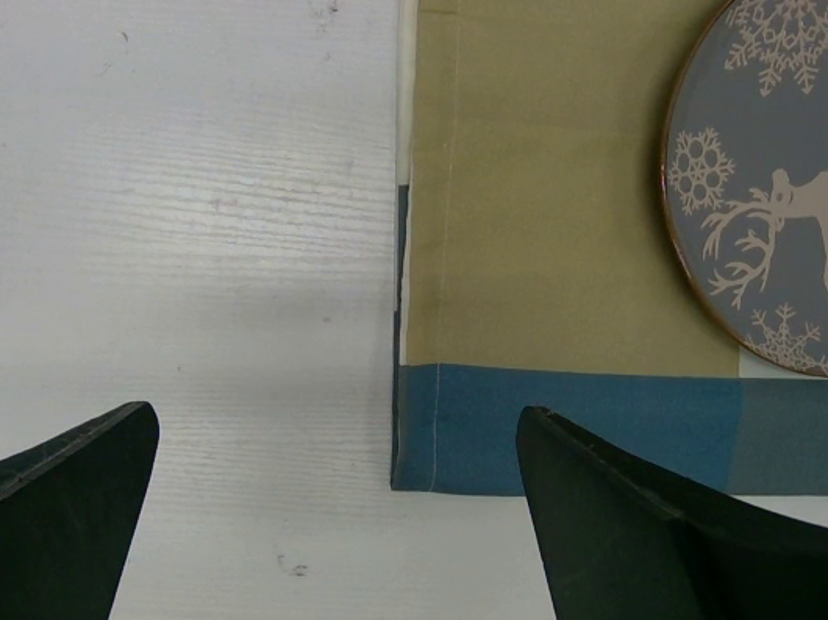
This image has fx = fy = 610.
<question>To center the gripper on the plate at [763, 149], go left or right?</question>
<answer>Pretty sure it's right.</answer>
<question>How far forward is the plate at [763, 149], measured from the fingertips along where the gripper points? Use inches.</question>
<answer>About 7.3 in.</answer>
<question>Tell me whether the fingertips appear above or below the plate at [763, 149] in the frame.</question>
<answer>The fingertips appear below the plate at [763, 149] in the frame.</answer>
